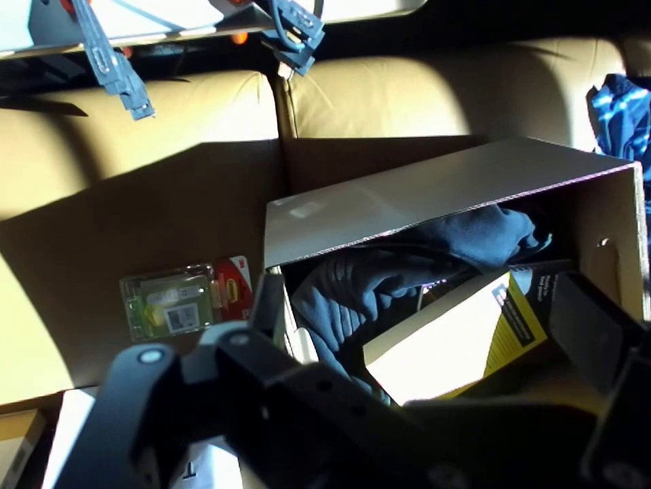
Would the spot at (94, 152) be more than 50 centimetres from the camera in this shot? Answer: yep
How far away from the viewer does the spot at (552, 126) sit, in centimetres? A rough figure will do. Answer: ~72 centimetres
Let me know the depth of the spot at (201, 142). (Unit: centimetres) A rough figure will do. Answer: ~71 centimetres
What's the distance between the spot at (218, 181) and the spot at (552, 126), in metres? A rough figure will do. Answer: ~0.49 metres
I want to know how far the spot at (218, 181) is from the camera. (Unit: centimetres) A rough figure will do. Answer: ~72 centimetres
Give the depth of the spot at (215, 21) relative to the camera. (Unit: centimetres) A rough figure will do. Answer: ~38 centimetres
